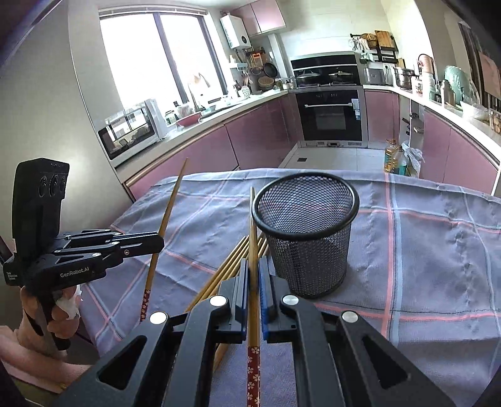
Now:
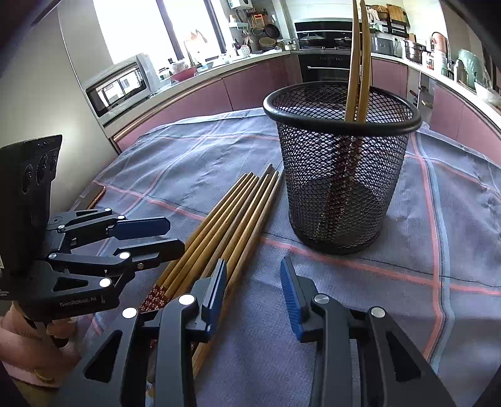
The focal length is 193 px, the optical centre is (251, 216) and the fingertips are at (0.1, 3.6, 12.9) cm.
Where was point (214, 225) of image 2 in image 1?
[223, 277]
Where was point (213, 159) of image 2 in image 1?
[219, 221]
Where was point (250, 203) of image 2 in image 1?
[248, 259]
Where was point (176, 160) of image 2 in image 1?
[188, 218]
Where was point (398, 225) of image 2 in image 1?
[358, 274]
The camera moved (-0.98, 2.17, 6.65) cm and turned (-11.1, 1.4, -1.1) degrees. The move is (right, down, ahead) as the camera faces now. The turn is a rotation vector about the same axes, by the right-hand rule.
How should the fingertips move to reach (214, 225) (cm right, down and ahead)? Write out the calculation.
Same point in image 1: (223, 277)
Lens distortion: too large to triangulate
Estimated depth ~ 16.2 cm
Right of the camera = (x - centre x) * depth / focal length = (214 - 251) * 16.2 / 193 = -3.1 cm
Down from the camera = (y - centre y) * depth / focal length = (225 - 216) * 16.2 / 193 = 0.8 cm
From the fingertips = (right, down, depth) - fingertips = (-3.1, 0.8, 16.2) - (0.1, 3.6, 12.9) = (-3.2, -2.8, 3.3) cm
Would the fingertips close on that exact spot? no
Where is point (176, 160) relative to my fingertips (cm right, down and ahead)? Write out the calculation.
Same point in image 1: (188, 218)
Lens distortion: too large to triangulate
Estimated depth ~ 27.8 cm
Right of the camera ~ -12.0 cm
Down from the camera ~ -8.9 cm
From the fingertips = (right, down, depth) - fingertips = (-12.0, -8.9, 27.8) - (0.1, 3.6, 12.9) = (-12.1, -12.5, 14.9) cm
Would the fingertips close on that exact spot? no
